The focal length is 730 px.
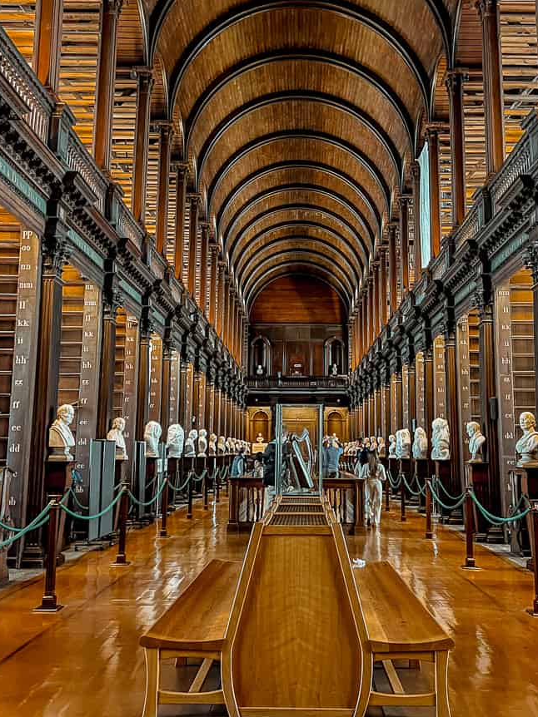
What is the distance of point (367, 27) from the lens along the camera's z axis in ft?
60.6

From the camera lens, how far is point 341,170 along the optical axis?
96.3 feet

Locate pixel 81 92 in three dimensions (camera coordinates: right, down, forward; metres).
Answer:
(-4.17, -5.92, 16.14)

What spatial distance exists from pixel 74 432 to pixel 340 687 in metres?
9.39

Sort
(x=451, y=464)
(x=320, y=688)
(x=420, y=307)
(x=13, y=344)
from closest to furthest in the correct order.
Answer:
(x=320, y=688), (x=13, y=344), (x=451, y=464), (x=420, y=307)

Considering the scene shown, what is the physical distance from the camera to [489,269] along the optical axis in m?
12.0

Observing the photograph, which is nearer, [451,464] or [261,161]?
[451,464]

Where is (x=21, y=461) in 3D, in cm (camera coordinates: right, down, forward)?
(-301, 124, 907)

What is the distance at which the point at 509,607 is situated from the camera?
6.17 m

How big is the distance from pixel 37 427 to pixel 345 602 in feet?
21.0

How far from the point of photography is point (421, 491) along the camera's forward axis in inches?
491

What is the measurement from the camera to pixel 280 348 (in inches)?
1770

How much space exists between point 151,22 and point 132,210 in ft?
14.0

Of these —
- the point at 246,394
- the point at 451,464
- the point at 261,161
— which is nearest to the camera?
the point at 451,464

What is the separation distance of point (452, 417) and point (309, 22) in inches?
478

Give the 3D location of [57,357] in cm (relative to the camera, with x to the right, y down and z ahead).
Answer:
(-277, -2, 969)

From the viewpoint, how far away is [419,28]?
16905mm

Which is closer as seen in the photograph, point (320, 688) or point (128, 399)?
point (320, 688)

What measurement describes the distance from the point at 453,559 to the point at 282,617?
597 cm

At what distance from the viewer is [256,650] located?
3.53 meters

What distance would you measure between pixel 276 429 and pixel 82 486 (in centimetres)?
408

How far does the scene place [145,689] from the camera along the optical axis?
3.87 m

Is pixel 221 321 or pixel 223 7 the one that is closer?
pixel 223 7
